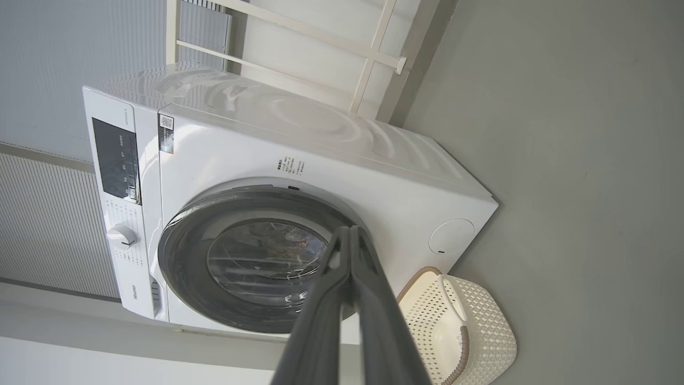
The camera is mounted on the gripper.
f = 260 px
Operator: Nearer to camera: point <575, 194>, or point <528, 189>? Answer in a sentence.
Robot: It's point <575, 194>.
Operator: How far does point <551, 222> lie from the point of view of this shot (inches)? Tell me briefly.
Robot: Somewhere near 17.3in.
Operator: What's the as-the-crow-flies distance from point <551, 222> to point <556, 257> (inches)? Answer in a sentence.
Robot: I get 2.4in.
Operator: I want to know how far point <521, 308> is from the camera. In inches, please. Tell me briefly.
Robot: 17.9in, roughly.
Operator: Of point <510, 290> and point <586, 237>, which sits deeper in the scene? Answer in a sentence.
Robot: My answer is point <510, 290>.
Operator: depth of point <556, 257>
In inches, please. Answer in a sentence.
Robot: It's roughly 16.5in from the lens.
